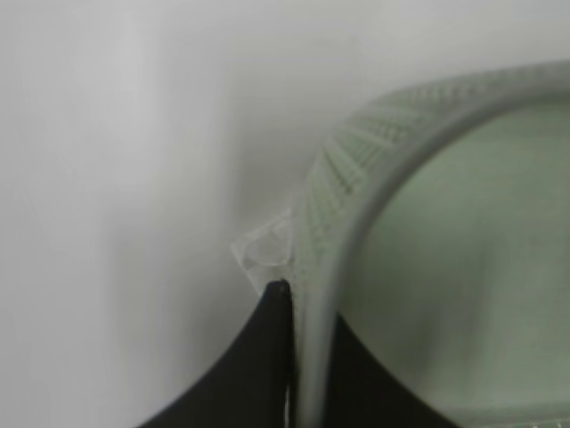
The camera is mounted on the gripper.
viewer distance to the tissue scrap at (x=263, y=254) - 18 centimetres.
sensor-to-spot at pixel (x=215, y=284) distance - 19 centimetres.
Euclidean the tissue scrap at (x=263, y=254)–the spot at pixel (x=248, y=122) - 5 centimetres.
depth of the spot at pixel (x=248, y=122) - 18 centimetres.
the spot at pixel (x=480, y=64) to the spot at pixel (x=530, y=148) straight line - 5 centimetres.
